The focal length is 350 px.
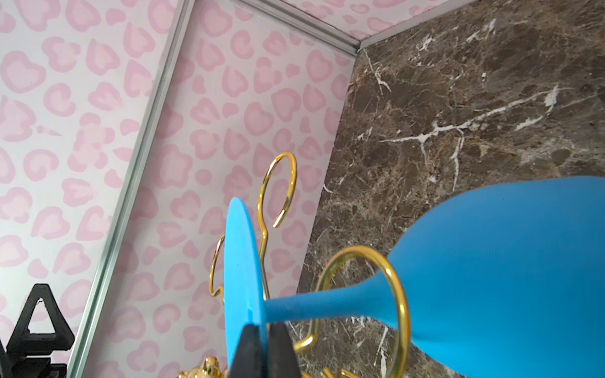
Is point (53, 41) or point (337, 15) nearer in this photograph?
point (53, 41)

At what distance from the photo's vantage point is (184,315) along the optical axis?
2.467ft

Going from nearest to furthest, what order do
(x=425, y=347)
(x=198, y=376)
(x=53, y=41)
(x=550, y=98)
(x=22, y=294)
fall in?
(x=425, y=347) < (x=198, y=376) < (x=550, y=98) < (x=53, y=41) < (x=22, y=294)

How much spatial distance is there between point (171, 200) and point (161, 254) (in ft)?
0.350

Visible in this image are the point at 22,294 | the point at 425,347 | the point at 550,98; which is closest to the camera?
the point at 425,347

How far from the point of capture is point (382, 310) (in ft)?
0.358

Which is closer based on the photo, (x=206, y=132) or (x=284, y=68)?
(x=206, y=132)

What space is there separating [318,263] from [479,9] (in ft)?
1.626

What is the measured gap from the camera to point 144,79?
65.2cm

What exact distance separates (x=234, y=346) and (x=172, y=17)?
2.299 feet

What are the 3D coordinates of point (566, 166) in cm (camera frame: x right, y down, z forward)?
(25.9, -2.5, 37.9)

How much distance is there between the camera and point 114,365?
2.302ft

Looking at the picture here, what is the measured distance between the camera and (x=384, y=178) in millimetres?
609

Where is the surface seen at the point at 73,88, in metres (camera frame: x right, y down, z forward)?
(-0.440, -0.180, 0.600)

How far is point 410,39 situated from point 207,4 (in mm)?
417

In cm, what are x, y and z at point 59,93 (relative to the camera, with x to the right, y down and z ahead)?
(-46.3, -16.8, 59.0)

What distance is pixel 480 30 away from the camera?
0.501 metres

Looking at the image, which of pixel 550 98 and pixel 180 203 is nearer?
pixel 550 98

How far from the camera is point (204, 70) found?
70.2 cm

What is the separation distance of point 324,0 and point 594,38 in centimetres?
45.5

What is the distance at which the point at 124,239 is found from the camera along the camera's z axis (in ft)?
2.225

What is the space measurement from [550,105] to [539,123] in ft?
0.067

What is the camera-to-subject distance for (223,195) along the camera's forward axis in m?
0.757
